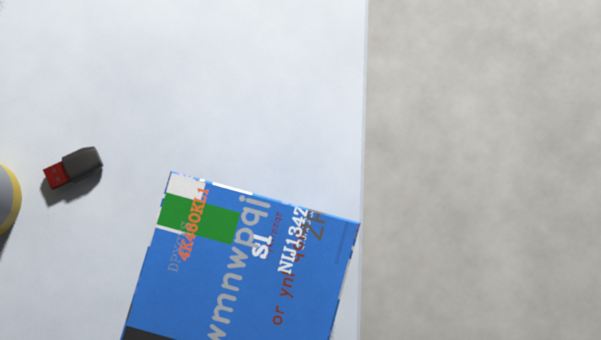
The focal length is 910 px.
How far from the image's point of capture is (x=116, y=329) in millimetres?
493

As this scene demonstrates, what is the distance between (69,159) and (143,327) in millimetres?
207

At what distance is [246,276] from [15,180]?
0.233 m

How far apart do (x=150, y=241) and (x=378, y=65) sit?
88.8cm

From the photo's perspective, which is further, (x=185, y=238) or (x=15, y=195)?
(x=15, y=195)

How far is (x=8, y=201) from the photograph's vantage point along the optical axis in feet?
1.576

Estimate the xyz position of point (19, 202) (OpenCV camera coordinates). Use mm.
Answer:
(-155, 18, 500)

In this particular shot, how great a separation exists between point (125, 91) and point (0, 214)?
0.097 meters

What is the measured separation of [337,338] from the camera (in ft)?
1.614

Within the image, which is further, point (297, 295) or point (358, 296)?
point (358, 296)

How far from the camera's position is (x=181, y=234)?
1.039 feet

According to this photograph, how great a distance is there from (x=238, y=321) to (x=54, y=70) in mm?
258

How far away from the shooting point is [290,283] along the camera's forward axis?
0.314 meters

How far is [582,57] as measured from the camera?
3.863 feet

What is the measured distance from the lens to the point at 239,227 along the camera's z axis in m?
0.317

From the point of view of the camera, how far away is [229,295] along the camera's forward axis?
0.313 m

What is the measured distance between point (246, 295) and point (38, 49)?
0.266m

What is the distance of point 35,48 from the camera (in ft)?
1.693

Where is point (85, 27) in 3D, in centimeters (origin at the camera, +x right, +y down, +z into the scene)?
(-12.3, -8.2, 51.8)

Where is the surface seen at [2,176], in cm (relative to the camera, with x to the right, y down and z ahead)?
(-15.7, 0.3, 47.6)

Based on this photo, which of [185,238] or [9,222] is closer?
[185,238]
